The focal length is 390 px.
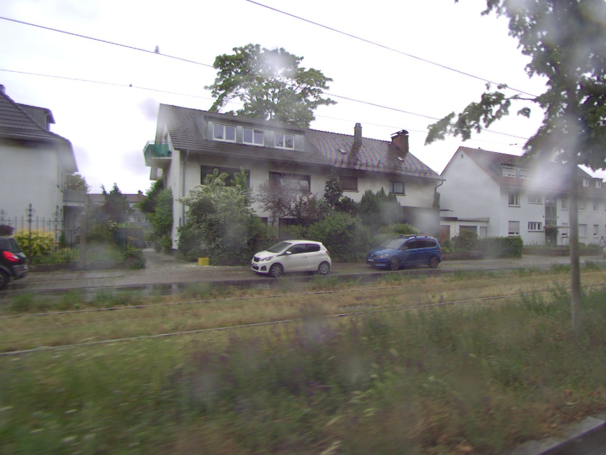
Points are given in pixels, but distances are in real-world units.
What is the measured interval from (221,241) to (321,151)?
1238cm

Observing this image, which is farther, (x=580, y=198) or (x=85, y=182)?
(x=580, y=198)

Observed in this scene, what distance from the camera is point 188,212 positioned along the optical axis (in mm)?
19048

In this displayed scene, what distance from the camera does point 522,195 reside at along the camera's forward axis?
126 ft

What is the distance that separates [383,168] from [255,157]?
33.6ft

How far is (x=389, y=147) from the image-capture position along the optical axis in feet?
115

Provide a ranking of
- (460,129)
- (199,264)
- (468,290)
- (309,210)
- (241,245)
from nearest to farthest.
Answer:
1. (460,129)
2. (468,290)
3. (199,264)
4. (241,245)
5. (309,210)

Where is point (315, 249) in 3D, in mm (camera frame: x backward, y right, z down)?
(-17199, 546, 938)

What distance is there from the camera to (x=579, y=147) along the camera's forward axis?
4152mm

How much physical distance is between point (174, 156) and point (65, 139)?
5906 millimetres

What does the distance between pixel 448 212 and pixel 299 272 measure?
30427mm

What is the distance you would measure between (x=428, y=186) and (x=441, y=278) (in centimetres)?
2054

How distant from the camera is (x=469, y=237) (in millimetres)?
28185

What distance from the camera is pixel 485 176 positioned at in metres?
38.1

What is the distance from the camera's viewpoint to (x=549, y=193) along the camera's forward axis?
4107 centimetres

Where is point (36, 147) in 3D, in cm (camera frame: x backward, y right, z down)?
(-2262, -1510, -434)

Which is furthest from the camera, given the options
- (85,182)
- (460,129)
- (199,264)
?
(85,182)

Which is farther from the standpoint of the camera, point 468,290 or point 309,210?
point 309,210

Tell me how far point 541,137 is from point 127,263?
16712 mm

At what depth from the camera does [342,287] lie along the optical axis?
36.1 feet

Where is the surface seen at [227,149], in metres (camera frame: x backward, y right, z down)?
(-23.89, -4.60, -4.61)

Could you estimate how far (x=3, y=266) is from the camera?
12.1 metres

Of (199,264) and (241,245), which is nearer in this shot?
(199,264)
